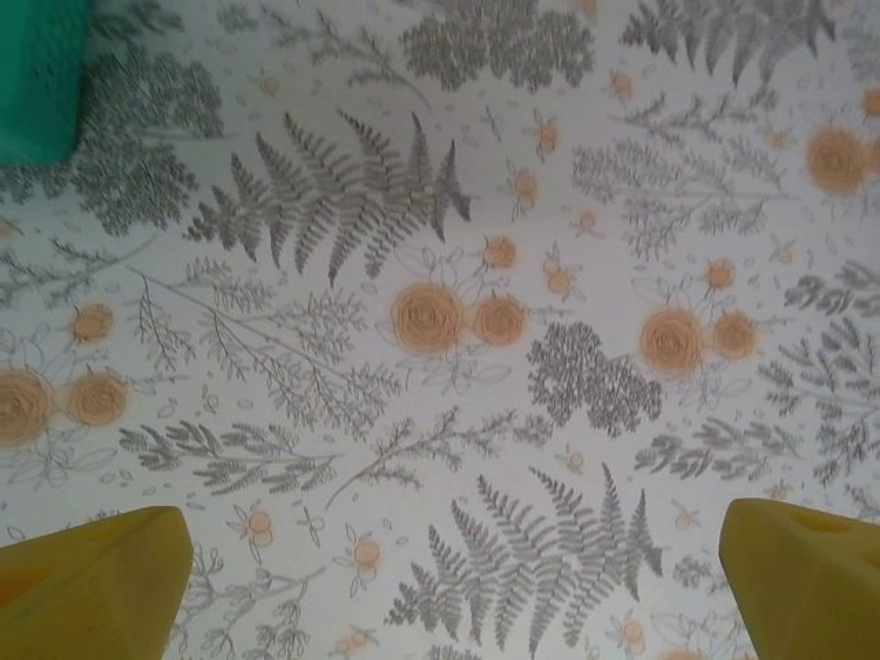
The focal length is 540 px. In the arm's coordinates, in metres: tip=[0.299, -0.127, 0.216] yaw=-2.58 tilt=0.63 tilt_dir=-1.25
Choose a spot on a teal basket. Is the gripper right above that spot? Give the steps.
Teal basket: pixel (47, 54)
Going straight down, the gripper lands at: (391, 452)
Error right in the picture ~ -0.161 m
Error up in the picture ~ 0.189 m
Picture right, in the arm's axes = (cos(yaw), sin(yaw)) = (cos(-2.58), sin(-2.58)) = (-0.846, -0.533)
Picture up, in the arm's axes = (-sin(yaw), cos(yaw)) = (0.533, -0.846)
Move = error right * picture right + error up * picture up = -0.161 * (-0.846, -0.533) + 0.189 * (0.533, -0.846) = (0.237, -0.074) m
New position = tip + move = (0.299, -0.127) + (0.237, -0.074) = (0.536, -0.201) m
Length of the move = sqrt(0.237**2 + (-0.074)**2) = 0.248 m
Lined up (within 0.02 m)? 0.248 >= 0.02, so no
